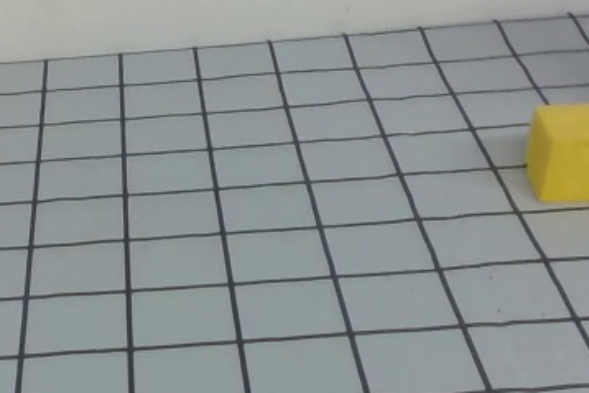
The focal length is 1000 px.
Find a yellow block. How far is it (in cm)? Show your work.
Location: (578, 140)
Edge pixels: (576, 106), (576, 199)
Size in pixels = 199 - 106 = 93 px
Physical size ≈ 4.7 cm
Depth = focal length * physical size / size in pixels = 1000 * 4.7 / 93 = 50.5 cm
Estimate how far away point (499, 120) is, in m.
0.56
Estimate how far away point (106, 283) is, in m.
0.47
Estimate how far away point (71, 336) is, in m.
0.44
